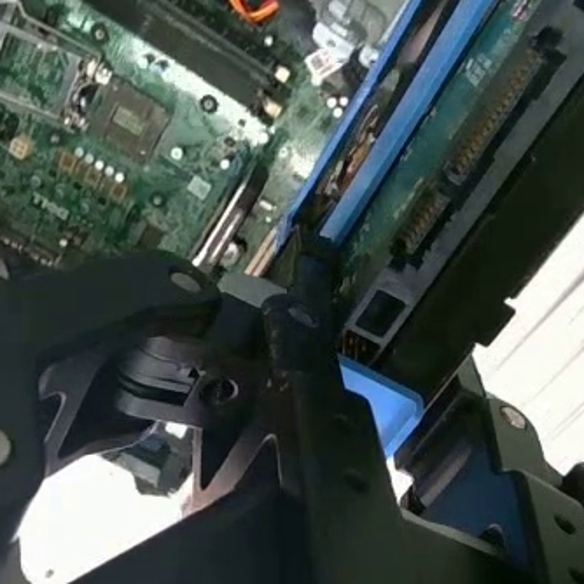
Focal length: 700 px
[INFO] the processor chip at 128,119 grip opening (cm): 4
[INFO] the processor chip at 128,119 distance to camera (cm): 44
